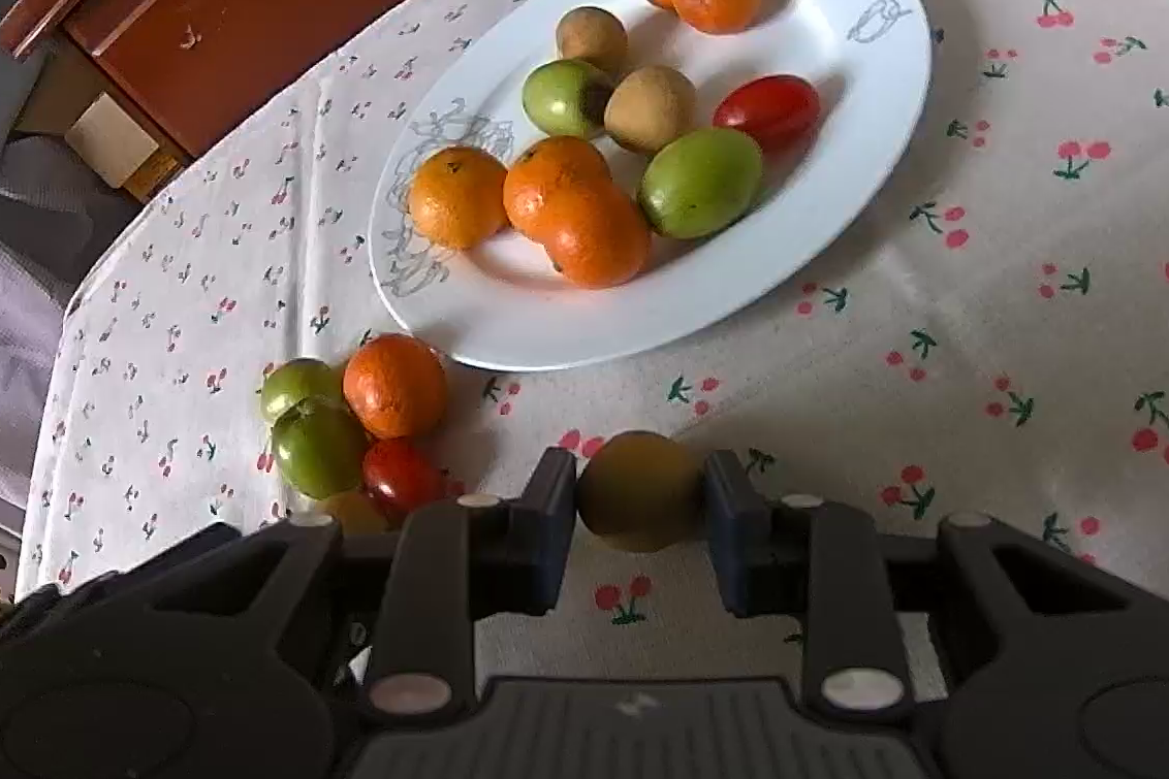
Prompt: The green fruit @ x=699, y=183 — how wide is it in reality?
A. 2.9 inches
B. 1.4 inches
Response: B

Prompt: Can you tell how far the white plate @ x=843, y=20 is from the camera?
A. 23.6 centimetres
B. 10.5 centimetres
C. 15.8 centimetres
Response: A

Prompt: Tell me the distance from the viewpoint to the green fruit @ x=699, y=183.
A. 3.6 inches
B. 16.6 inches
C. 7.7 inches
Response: C

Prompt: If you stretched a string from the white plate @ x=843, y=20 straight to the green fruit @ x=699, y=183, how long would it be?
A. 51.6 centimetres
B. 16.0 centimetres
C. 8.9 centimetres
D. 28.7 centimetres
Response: C

